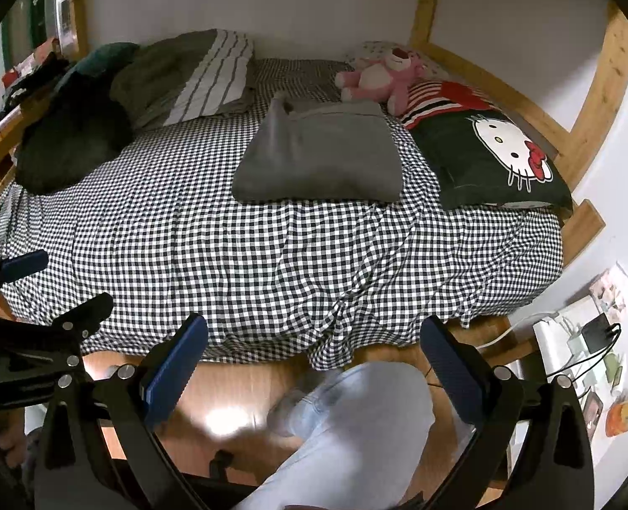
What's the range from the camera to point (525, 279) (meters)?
0.446 m
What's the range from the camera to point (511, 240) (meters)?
0.447 m
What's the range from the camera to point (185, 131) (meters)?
0.595 m
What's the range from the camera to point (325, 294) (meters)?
0.401 m
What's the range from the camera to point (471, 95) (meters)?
0.609 m
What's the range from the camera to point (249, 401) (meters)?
0.715 m
